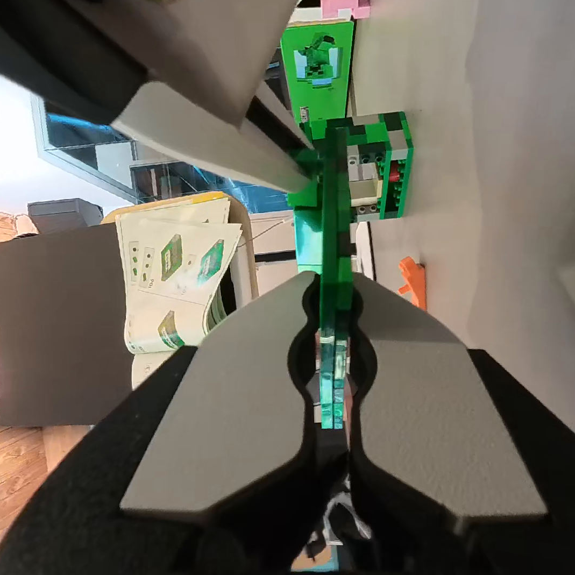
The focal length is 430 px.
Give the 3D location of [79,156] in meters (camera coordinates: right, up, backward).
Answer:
(-1.587, 1.011, -3.624)

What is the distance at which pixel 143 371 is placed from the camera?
1.976 ft

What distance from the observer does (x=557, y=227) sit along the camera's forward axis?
106 millimetres

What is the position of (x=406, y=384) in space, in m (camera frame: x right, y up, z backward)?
(0.024, -0.019, -0.083)

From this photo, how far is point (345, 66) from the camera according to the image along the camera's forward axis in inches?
20.00

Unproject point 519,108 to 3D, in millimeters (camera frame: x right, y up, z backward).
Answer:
(68, 52, -122)

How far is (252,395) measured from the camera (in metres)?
0.08

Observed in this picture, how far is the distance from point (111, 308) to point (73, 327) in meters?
0.07

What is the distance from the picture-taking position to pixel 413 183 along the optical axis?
10.41 inches

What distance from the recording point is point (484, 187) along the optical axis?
15.2cm

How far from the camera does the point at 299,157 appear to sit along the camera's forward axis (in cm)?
13.1

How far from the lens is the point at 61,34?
83 mm

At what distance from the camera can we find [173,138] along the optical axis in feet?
0.34
